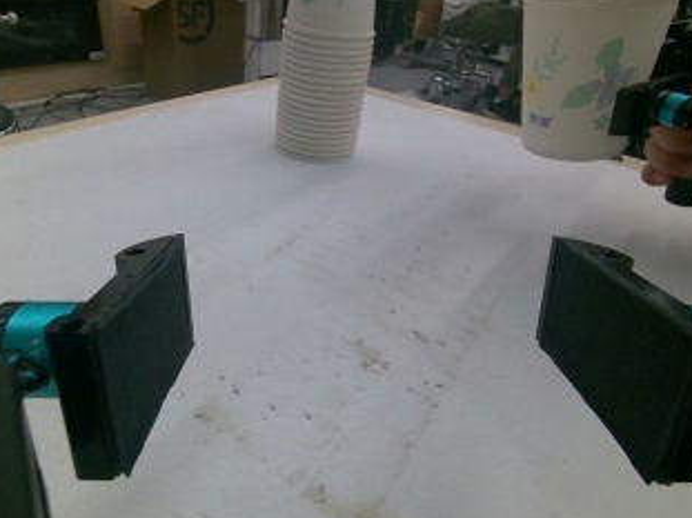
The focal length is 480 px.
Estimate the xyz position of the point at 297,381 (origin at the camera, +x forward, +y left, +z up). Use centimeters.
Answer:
(19.7, 2.0, -5.0)

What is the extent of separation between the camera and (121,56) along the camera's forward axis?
7.742ft

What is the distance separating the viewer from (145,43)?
2283 millimetres

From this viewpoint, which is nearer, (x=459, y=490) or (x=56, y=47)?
(x=459, y=490)

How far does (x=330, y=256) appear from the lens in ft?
0.922

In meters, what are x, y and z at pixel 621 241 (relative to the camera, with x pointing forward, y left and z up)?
(0.356, -0.198, 0.013)

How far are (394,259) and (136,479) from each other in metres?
0.183

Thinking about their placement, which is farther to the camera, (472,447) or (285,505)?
(472,447)

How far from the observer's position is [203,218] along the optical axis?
0.298m

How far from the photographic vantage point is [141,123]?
42.9 cm

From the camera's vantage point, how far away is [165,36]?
2.161 m

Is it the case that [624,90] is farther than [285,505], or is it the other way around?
[624,90]

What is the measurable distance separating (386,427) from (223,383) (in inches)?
2.59

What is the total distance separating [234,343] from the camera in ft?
0.690

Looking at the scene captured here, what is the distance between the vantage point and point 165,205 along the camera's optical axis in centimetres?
30.6

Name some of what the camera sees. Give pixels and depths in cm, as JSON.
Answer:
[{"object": "cup", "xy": [588, 70], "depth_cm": 23.9}]

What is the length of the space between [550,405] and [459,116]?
0.458 m

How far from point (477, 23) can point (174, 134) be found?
2.817 meters
